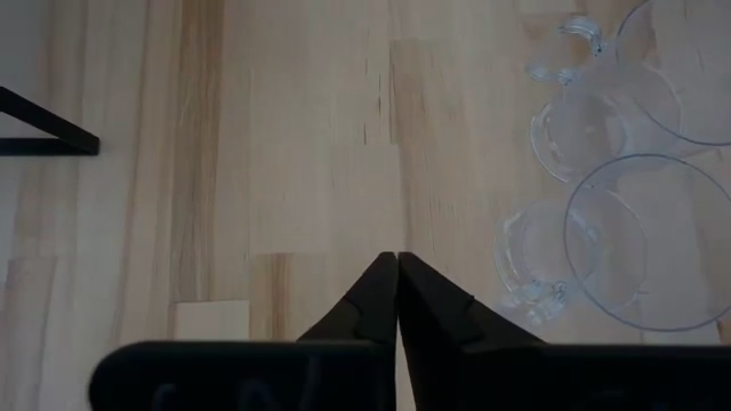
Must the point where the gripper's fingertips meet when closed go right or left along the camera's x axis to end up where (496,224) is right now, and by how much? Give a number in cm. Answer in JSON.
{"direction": "right", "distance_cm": 6.8}

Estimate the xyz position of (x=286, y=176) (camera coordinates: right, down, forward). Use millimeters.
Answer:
(-50, -20, 226)

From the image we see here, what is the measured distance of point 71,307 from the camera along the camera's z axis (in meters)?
0.207

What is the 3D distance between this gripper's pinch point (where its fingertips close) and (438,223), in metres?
0.121

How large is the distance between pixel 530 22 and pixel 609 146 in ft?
0.329

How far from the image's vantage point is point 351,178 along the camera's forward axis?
0.747 ft

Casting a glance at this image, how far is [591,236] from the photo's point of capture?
0.748ft

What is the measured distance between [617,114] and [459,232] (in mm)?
135

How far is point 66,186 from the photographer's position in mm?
219

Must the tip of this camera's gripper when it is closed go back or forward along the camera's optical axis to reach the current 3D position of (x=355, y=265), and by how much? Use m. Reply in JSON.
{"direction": "forward", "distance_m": 0.109}

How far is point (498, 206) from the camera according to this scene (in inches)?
9.02

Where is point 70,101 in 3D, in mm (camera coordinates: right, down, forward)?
(-186, -68, 229)

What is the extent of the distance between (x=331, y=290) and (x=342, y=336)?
0.519 feet

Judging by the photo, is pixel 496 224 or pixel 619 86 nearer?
pixel 496 224

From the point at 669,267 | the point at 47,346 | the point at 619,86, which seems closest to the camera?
the point at 47,346

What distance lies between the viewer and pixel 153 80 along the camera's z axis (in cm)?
23.3

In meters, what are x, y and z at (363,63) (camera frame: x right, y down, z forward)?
(-0.003, -0.096, 0.242)

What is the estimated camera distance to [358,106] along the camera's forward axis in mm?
237

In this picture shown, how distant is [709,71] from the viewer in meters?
0.252

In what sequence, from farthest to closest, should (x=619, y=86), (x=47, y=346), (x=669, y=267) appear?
(x=619, y=86)
(x=669, y=267)
(x=47, y=346)

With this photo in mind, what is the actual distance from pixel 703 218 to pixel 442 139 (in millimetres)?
173

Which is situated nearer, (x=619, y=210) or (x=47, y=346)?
(x=47, y=346)

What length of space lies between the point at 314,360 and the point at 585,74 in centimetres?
28.2

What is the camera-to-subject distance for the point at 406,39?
0.247m

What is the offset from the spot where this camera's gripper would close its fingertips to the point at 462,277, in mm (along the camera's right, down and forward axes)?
(46, 22, 111)

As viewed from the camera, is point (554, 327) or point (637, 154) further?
point (637, 154)
